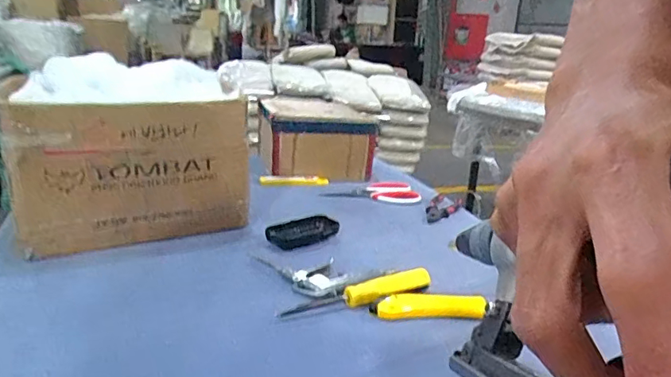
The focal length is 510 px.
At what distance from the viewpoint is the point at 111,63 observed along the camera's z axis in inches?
30.12

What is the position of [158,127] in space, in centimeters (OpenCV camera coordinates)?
(-22.7, -7.8, 66.4)

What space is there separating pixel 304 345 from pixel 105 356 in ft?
0.617

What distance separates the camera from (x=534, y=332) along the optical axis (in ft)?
0.525

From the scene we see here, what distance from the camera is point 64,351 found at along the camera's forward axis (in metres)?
0.492

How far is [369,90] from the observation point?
7.154 feet

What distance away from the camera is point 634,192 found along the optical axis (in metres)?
0.139

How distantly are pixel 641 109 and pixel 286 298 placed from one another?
47.0cm

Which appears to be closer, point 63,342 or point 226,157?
point 63,342

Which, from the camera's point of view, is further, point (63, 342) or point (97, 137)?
point (97, 137)

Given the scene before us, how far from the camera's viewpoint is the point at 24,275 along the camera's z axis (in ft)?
2.014

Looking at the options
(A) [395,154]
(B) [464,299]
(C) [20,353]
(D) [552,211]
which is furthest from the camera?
(A) [395,154]

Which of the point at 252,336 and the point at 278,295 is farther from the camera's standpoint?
the point at 278,295

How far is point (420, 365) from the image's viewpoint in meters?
0.490

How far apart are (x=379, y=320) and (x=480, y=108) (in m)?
1.999

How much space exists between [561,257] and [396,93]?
200.8 centimetres

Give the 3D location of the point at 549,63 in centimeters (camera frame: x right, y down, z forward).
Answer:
(107.2, -62.6, 253.2)

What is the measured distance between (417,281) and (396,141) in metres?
1.401

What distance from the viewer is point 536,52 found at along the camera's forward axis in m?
2.540

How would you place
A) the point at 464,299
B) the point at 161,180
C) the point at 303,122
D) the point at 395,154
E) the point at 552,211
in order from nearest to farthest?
1. the point at 552,211
2. the point at 464,299
3. the point at 161,180
4. the point at 303,122
5. the point at 395,154

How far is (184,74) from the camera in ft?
2.560

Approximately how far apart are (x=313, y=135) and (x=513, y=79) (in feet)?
5.991

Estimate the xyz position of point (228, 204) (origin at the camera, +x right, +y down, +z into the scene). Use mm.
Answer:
(-155, 23, 747)
